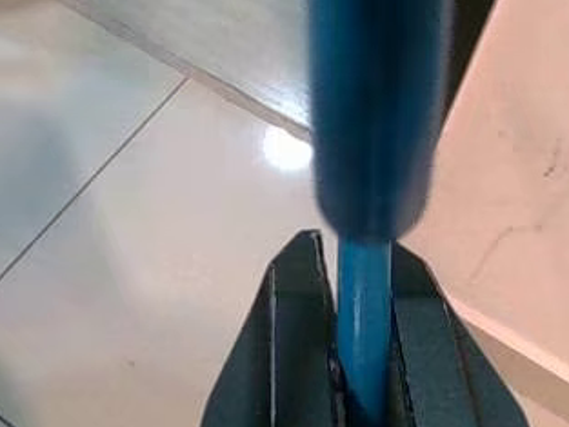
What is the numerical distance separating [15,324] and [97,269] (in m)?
0.11

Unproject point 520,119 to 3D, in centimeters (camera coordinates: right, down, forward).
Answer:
(15.9, -6.4, 49.4)

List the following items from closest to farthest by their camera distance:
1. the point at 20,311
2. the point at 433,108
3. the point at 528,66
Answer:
the point at 433,108 → the point at 528,66 → the point at 20,311

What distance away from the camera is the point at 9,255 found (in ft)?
2.96

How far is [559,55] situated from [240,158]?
0.59 metres

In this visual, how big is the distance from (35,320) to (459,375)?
2.825 feet

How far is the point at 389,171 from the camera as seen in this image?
2.87 inches

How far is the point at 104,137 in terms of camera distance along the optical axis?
986 millimetres

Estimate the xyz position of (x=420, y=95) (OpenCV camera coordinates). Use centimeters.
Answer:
(1.3, -1.1, 6.9)

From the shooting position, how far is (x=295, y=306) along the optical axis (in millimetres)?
84

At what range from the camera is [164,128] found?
1.00 metres

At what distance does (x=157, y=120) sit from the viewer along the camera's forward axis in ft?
3.30

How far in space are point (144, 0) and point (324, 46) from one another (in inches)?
43.90

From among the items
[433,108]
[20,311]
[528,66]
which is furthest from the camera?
[20,311]

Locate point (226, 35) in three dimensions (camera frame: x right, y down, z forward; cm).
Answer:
(-8.7, -27.0, 110.5)

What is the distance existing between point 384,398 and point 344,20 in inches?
1.47

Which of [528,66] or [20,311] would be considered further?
[20,311]

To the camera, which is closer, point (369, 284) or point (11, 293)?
point (369, 284)

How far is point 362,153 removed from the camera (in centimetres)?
7.1

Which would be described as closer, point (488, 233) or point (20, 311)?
point (488, 233)

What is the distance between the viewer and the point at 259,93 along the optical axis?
1046 mm

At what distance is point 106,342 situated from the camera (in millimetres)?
871

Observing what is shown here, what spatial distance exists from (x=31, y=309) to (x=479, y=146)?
1.887 ft
